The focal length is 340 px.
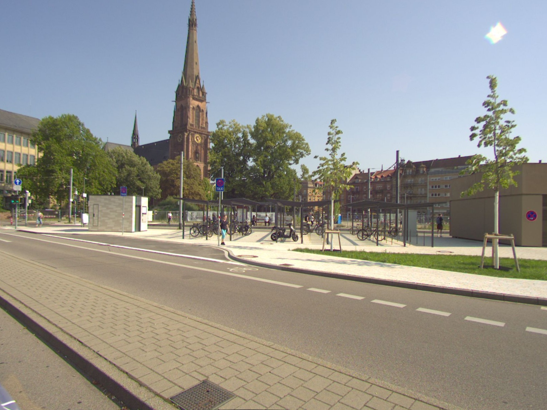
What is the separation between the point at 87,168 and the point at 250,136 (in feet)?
117

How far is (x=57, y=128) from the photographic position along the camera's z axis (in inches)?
2472

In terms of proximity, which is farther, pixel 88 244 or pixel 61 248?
pixel 88 244

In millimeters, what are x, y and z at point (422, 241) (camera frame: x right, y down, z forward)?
(10082, 2426, 23968)

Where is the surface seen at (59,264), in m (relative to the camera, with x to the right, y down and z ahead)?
(-6.11, 1.66, 9.37)

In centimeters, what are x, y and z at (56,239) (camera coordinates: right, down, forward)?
(-1307, 203, 1973)

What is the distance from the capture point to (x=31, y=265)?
8.16 m

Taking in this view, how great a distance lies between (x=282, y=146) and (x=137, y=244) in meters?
49.7

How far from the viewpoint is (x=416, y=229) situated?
28.4m

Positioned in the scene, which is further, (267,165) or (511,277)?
(267,165)

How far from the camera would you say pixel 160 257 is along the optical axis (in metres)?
12.3

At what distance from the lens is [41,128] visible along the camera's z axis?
6437cm

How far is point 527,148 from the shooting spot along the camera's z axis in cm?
1096

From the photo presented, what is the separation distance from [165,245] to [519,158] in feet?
47.1

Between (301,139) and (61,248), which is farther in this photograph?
(301,139)

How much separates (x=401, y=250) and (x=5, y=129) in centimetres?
8575

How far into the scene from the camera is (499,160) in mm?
11146

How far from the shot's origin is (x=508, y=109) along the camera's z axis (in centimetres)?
1086

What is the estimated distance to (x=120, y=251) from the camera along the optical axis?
13752 millimetres

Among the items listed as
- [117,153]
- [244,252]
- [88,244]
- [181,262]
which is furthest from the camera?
[117,153]

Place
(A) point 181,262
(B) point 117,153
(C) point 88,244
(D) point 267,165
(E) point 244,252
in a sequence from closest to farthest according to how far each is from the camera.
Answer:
1. (A) point 181,262
2. (E) point 244,252
3. (C) point 88,244
4. (D) point 267,165
5. (B) point 117,153

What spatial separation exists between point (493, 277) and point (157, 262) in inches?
367

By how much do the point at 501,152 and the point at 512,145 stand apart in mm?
1156
